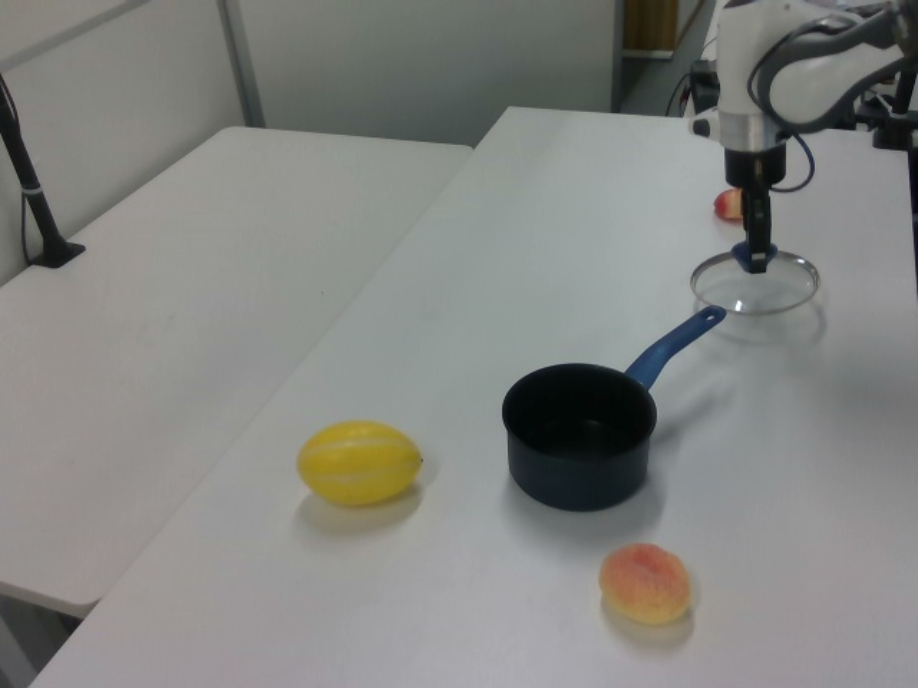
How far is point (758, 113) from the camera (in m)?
1.059
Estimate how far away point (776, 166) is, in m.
1.106
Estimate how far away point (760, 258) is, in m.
1.166
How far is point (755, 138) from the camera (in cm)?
107.6
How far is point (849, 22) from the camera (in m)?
0.980
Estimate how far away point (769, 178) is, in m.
1.111
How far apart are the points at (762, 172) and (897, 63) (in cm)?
23.9
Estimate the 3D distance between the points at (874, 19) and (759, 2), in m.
0.150
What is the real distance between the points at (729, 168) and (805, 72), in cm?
22.0
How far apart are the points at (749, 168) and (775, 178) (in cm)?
3.7
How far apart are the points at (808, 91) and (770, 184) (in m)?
0.203
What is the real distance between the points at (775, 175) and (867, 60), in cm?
23.1
